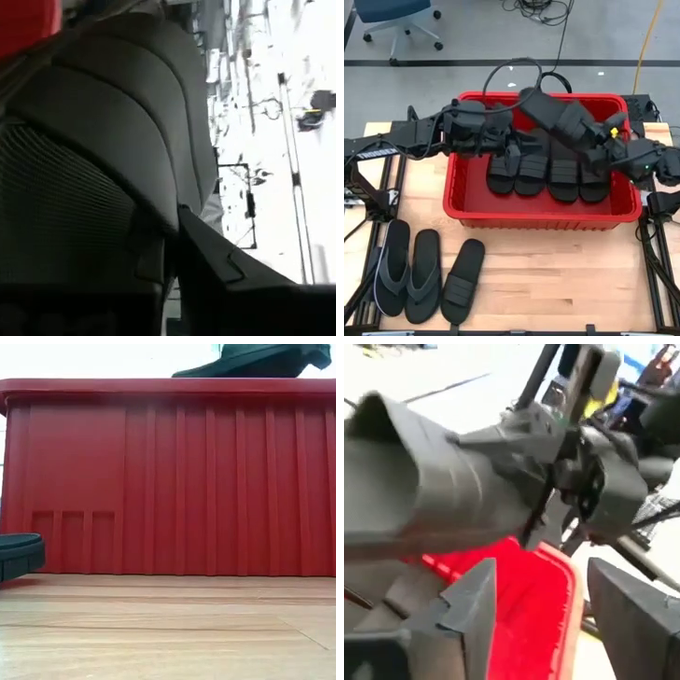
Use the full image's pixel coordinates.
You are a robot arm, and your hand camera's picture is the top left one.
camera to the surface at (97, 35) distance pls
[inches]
4.5 inches
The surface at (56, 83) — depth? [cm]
8.9 centimeters
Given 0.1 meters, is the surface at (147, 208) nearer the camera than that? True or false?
true
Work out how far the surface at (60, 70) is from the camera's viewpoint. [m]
0.093 meters
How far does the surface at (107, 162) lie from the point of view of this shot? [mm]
81 millimeters
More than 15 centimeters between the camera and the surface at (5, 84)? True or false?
false
